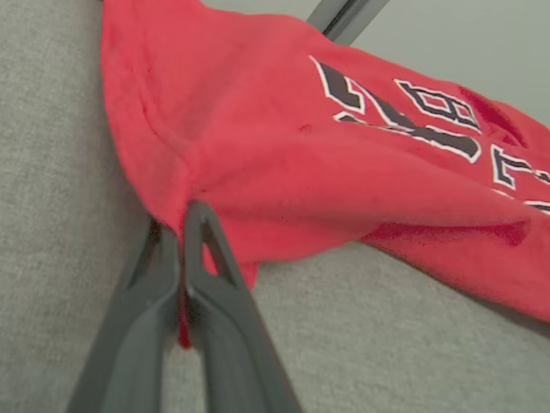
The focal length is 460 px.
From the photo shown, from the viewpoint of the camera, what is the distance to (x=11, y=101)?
0.485 feet

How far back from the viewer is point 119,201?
0.488 ft

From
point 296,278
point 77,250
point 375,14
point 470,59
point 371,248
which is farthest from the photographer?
point 470,59

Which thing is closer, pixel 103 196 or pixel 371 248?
pixel 103 196

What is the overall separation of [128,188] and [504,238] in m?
0.168

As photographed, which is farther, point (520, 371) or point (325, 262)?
point (520, 371)

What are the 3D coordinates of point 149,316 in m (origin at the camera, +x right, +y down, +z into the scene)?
(-0.019, 0.017, 0.071)

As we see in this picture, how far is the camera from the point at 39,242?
12.3cm

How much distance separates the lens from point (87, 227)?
13.5 centimetres

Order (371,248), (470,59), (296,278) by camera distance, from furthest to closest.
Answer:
(470,59) → (371,248) → (296,278)

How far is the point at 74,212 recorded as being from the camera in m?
0.135

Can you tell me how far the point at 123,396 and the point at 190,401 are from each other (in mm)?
69

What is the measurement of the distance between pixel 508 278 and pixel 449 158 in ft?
0.210

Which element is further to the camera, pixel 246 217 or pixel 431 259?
pixel 431 259

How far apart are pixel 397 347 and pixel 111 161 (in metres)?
0.124

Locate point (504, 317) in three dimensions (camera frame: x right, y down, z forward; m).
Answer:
(0.105, 0.051, 0.238)

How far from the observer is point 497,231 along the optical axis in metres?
0.225

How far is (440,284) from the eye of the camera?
0.739 ft

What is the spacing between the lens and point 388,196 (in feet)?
0.569

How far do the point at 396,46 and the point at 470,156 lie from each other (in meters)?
0.383

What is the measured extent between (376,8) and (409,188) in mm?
455

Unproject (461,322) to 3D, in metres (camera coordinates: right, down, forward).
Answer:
(0.077, 0.048, 0.215)

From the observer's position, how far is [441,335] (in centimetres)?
20.1
